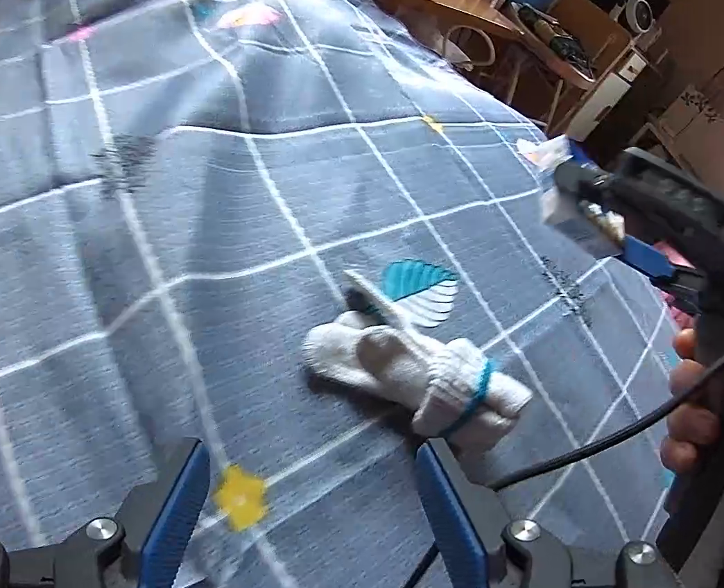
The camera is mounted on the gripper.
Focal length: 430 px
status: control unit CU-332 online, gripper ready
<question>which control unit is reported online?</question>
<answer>CU-332</answer>
<question>Camera-to-spot at pixel [358, 393] range? A rough figure will do.</question>
<answer>Approx. 9 inches</answer>
<question>Checking: how far is the bed quilt at [114, 209] from my camera right now? A rough figure will do.</question>
<answer>Approx. 9 inches</answer>
<question>Depth reading at the point at [564, 209]? A rough figure will do.</question>
<answer>Approx. 8 inches</answer>
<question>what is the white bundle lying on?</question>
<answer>It's lying on the grey-blue cloth with white grid lines.</answer>
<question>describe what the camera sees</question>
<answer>A gripper's jaws point at a bundled pair of whitish gloves on a grey-blue checked cloth, with a hand holding another gripper on the right and furniture behind.</answer>
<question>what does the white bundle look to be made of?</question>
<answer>knitted fabric</answer>
